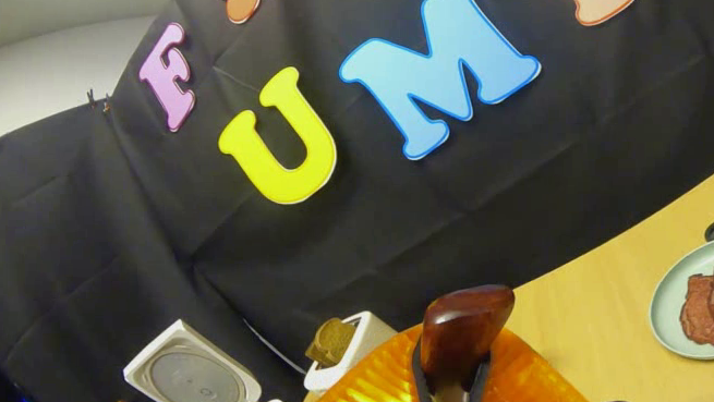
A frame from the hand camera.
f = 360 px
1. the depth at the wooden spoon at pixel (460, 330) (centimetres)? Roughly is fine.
9 centimetres
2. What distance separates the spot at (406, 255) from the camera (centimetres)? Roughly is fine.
78 centimetres
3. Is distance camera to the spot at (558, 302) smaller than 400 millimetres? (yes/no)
No
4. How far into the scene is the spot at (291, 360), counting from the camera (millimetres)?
1071 millimetres
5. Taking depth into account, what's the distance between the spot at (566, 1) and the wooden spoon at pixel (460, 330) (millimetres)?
692 millimetres
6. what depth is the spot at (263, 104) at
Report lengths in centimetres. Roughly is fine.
81 centimetres
